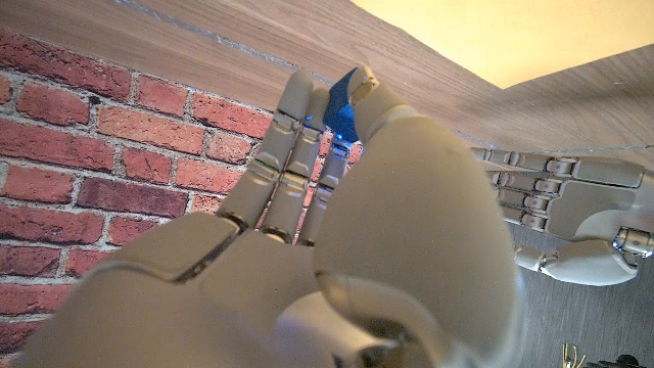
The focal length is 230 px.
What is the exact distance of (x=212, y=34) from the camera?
10.96 inches

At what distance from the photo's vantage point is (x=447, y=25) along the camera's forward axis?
0.192 meters

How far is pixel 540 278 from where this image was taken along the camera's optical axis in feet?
4.466

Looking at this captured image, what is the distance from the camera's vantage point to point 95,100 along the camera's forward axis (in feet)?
1.455

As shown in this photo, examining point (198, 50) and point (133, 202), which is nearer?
point (198, 50)

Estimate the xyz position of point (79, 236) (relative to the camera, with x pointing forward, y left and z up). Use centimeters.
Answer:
(45.7, 50.6, -8.3)

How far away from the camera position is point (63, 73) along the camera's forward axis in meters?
0.420

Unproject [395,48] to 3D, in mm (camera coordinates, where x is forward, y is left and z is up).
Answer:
(236, -67, 138)

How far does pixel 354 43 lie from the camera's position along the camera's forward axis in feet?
0.792

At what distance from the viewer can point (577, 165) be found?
0.248 meters

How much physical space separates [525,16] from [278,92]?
0.360 m

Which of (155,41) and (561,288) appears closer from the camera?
(155,41)

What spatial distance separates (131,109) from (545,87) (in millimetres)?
681

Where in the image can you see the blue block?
[342,110]

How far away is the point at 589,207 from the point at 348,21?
305 mm

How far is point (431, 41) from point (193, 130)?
500mm

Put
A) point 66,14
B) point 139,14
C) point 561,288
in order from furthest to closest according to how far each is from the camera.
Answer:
point 561,288 > point 66,14 > point 139,14

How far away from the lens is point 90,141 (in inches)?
17.57
